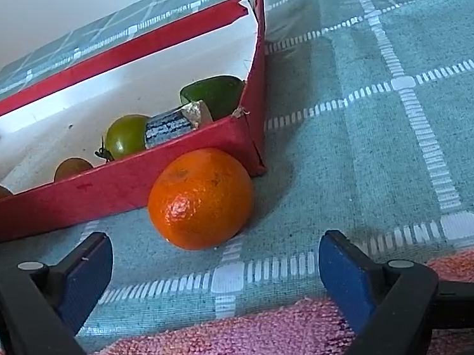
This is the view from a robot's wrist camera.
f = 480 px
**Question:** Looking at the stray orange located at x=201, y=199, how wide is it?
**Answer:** Maybe 4.4cm.

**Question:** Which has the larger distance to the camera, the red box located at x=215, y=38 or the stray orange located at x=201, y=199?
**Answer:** The red box is more distant.

